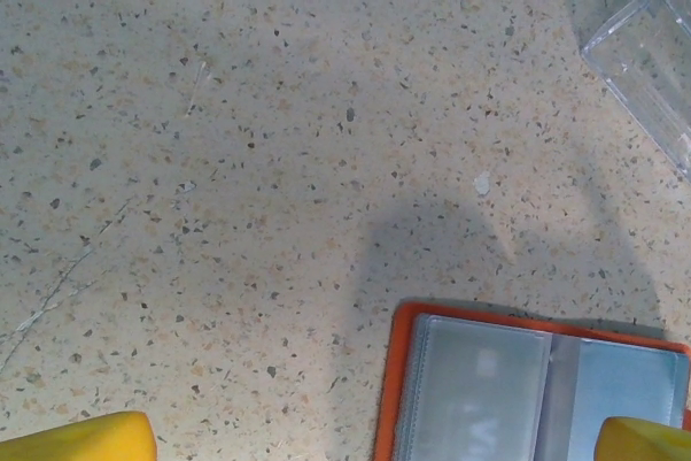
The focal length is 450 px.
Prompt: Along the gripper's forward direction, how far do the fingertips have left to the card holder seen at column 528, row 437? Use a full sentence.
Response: Along the tool axis, the card holder seen at column 528, row 437 sits beyond the tool tip by 6.8 cm.

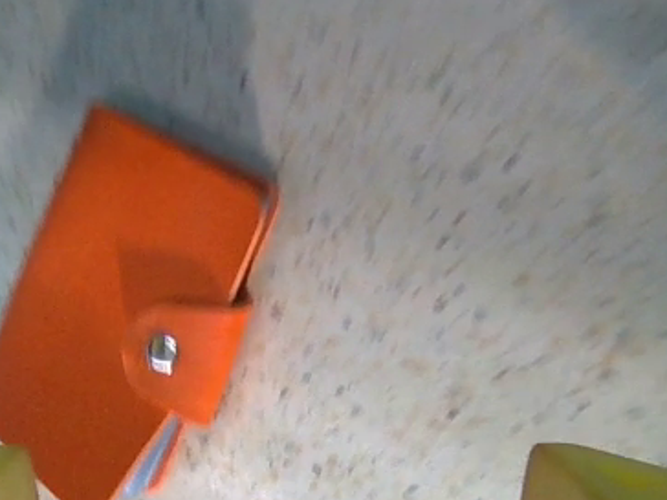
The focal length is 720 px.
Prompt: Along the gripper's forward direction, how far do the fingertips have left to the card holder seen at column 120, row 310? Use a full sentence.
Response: Along the tool axis, the card holder seen at column 120, row 310 sits beyond the tool tip by 10.3 cm.

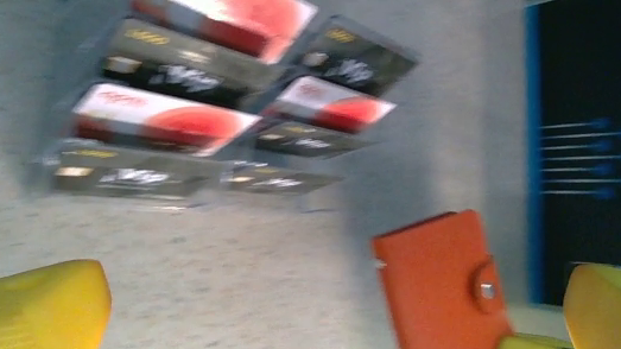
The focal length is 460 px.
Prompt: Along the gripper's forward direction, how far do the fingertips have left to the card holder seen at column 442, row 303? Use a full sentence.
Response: Along the tool axis, the card holder seen at column 442, row 303 sits beyond the tool tip by 13.3 cm.

